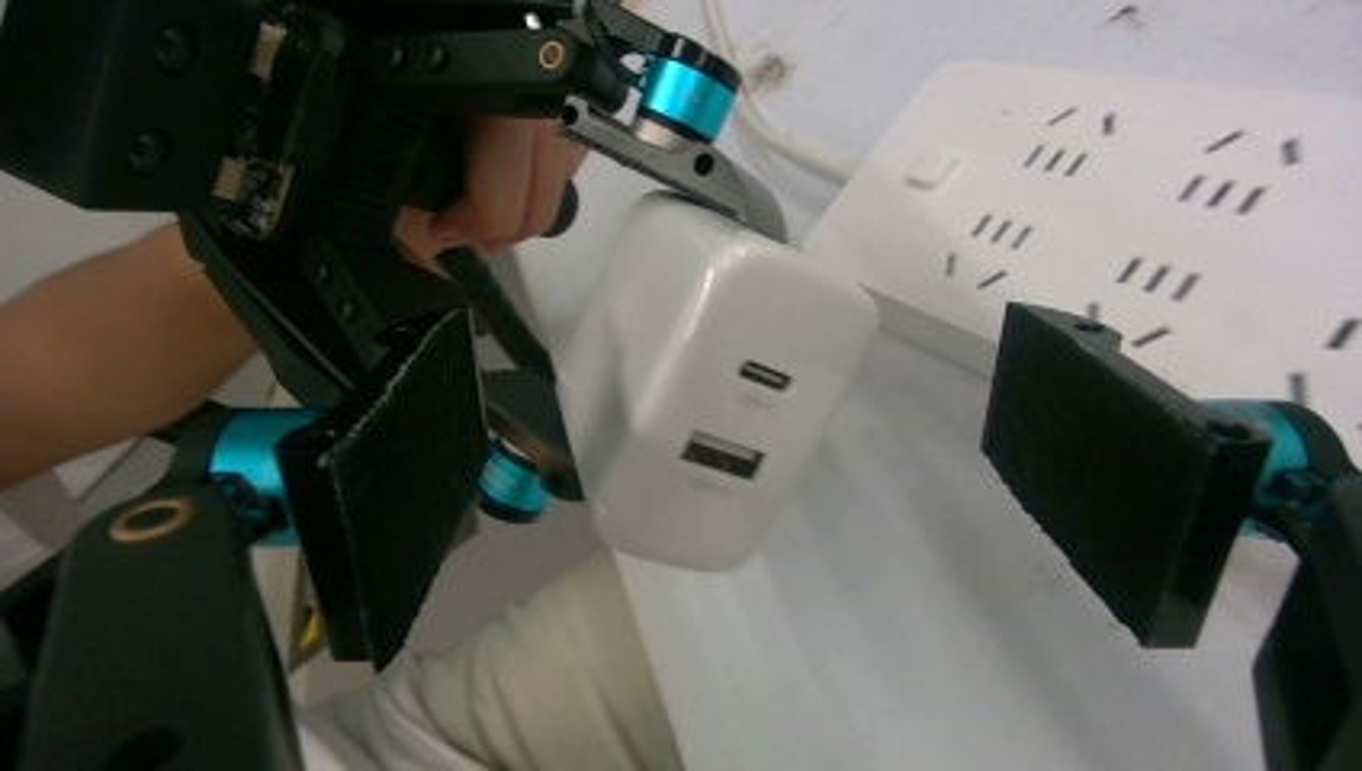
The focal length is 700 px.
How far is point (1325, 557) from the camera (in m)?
0.063
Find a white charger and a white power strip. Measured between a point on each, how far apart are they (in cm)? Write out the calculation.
White charger: pixel (708, 364), depth: about 9.2 cm
White power strip: pixel (1141, 203), depth: about 17.4 cm
Difference across the image: about 12.0 cm
Depth difference = 17.4 - 9.2 = 8.2 cm
Distance = sqrt(difference across the image^2 + depth difference^2) = sqrt(12.0^2 + 8.2^2) = 14.5 cm
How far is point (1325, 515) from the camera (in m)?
0.066
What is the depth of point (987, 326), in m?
0.184
